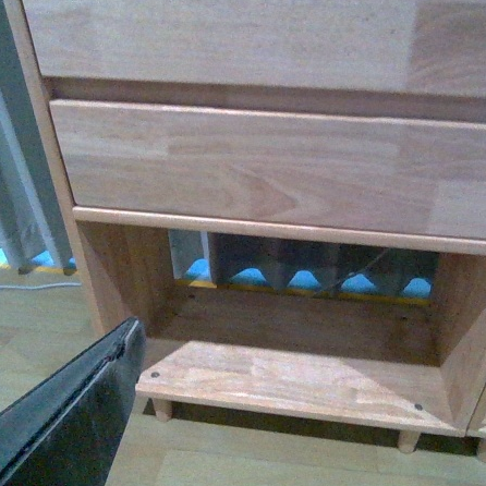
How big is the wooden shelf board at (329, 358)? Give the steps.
Physical span ≈ 52.0 cm
Edge pixels: (151, 336), (440, 372)
Span in pixels = √((440 - 151)² + (372 - 336)²) = 291 px
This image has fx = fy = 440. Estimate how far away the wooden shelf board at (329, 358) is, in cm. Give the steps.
Distance = focal length · physical span / span in pixels = 440 · 52.0 / 291 = 78.6 cm
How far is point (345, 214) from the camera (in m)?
0.48
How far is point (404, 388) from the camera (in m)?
0.72
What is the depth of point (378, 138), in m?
0.43
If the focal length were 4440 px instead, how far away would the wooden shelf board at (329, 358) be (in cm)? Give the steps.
Distance = focal length · physical span / span in pixels = 4440 · 52.0 / 291 = 793.4 cm
